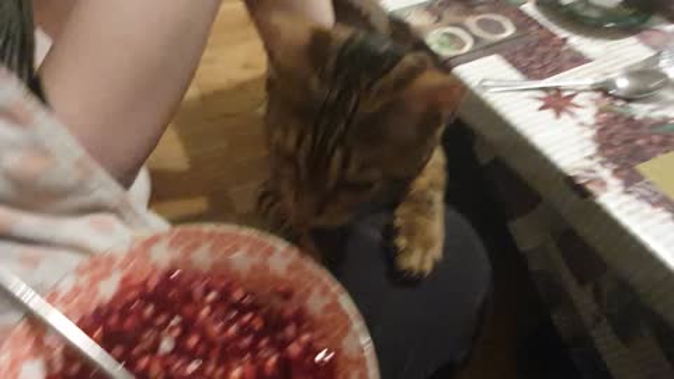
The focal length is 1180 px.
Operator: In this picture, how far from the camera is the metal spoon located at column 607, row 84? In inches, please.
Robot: 42.1 in
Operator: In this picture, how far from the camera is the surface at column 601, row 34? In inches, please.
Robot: 44.5 in
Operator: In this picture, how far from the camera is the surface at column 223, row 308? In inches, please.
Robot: 35.1 in
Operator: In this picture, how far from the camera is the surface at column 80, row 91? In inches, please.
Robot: 36.3 in
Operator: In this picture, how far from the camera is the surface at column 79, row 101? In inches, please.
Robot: 36.4 in
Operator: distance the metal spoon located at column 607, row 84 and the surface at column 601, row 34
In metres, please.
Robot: 0.081 m
